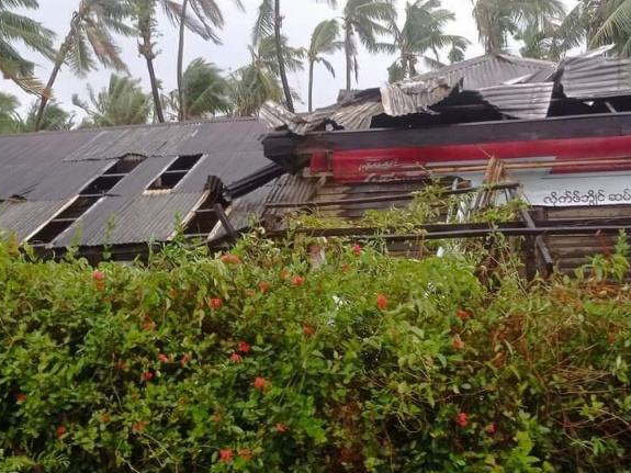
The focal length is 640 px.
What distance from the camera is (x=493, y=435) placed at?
281cm

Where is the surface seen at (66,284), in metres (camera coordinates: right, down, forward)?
(-1.29, 0.25, 3.27)

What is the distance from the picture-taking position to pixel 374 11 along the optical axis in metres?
25.3

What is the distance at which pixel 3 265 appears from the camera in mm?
3333

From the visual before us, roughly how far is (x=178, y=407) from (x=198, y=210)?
19.1ft

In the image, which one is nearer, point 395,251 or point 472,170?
point 395,251

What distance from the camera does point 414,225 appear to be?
14.3ft

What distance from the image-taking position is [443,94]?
7.56 metres

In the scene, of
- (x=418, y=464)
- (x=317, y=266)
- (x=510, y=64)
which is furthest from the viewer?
(x=510, y=64)

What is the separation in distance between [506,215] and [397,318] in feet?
7.56

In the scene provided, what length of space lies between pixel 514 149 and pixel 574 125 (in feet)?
2.21

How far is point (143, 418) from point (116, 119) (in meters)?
26.1

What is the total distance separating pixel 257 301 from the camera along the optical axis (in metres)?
3.10

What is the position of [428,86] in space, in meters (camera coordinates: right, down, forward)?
(1.35, -1.79, 7.87)

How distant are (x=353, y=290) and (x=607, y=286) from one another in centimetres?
125

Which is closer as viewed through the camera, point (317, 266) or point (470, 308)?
point (470, 308)

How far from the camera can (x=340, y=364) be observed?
293 cm

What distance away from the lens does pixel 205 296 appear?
3.13 meters

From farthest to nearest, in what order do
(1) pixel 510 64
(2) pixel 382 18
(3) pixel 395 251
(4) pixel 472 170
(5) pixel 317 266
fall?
(2) pixel 382 18 → (1) pixel 510 64 → (4) pixel 472 170 → (3) pixel 395 251 → (5) pixel 317 266

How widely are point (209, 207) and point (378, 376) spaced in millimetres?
6050

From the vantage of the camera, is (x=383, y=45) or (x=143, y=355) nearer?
(x=143, y=355)

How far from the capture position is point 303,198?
312 inches

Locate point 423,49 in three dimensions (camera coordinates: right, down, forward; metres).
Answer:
(4.47, -7.78, 27.54)
